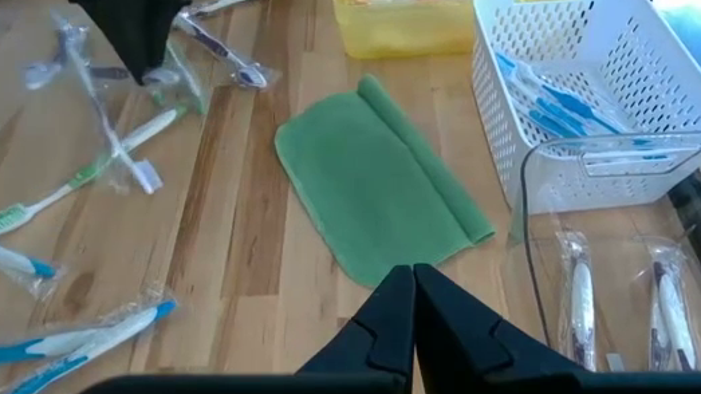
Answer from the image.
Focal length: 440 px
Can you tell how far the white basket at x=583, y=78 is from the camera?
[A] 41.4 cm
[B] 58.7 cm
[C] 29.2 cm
A
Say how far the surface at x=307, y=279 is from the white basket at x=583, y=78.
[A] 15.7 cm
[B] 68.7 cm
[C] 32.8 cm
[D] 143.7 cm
C
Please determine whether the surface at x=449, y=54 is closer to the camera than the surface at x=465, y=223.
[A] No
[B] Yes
A
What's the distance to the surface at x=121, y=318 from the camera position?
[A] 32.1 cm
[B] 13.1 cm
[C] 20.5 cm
A
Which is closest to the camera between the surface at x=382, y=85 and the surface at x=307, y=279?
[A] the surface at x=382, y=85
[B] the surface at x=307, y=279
B
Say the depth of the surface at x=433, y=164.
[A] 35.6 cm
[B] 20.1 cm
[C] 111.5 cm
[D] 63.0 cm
A
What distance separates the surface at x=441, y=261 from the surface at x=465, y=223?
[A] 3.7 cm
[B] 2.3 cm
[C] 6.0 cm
A
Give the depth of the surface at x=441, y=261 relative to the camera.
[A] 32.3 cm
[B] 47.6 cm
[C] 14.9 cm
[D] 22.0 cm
A
